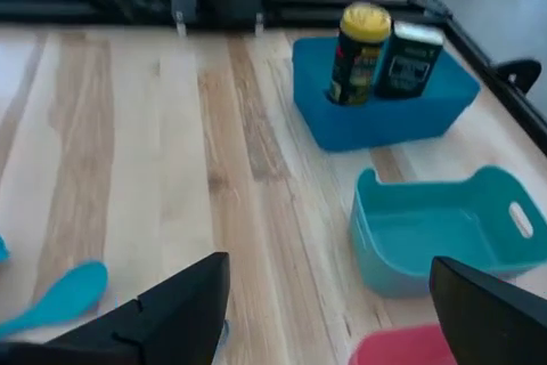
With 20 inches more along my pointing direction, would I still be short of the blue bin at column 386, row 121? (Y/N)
N

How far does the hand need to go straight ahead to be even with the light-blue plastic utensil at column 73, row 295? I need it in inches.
5.0 inches

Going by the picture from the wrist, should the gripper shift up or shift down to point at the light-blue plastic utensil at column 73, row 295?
down

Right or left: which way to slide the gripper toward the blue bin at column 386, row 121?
right

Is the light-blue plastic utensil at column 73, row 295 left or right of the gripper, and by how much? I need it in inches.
left 6.8 inches

